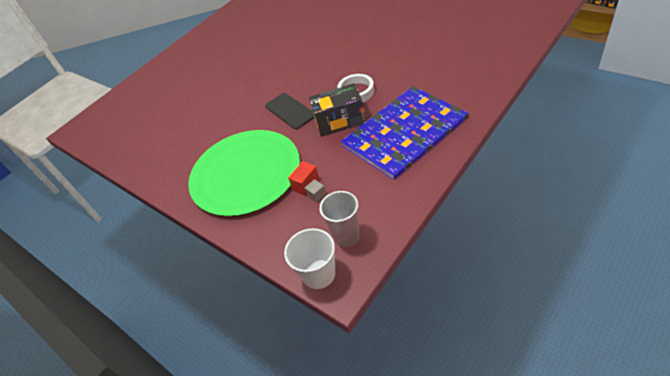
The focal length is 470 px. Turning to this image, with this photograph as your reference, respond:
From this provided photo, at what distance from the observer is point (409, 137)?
108.1 centimetres

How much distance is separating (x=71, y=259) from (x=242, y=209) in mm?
1443

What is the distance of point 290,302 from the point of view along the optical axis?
5.702 feet

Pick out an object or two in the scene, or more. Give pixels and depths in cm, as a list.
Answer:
- block [303, 177]: 101.5 cm
- cup [339, 210]: 92.7 cm

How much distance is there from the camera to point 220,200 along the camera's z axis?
106.0cm

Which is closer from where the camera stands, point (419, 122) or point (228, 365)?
point (419, 122)

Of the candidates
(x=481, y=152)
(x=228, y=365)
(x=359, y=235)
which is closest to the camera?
(x=359, y=235)

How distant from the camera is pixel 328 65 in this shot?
1344 mm

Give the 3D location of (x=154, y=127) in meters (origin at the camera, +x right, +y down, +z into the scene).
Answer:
(-0.498, -0.168, 1.298)

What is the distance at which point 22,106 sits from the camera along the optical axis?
2.080 m

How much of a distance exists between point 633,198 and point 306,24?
1.351 metres

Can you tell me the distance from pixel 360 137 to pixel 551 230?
1.013 meters

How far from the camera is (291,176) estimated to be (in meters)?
1.023

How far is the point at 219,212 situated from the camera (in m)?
1.028

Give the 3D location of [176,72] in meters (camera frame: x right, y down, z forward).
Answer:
(-0.491, -0.358, 1.461)

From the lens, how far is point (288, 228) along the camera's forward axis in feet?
3.235

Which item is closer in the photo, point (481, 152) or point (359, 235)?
point (359, 235)

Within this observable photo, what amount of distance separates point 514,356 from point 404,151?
33.40 inches
